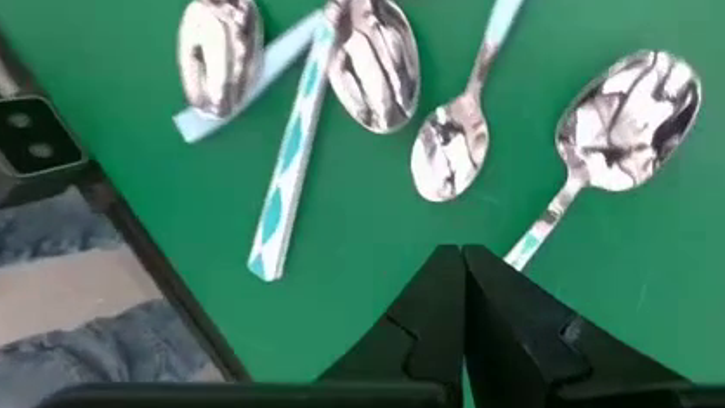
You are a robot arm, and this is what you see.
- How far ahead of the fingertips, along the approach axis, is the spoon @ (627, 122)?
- approx. 0.102 m
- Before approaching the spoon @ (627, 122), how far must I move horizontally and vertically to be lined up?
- right by 0.071 m, up by 0.000 m
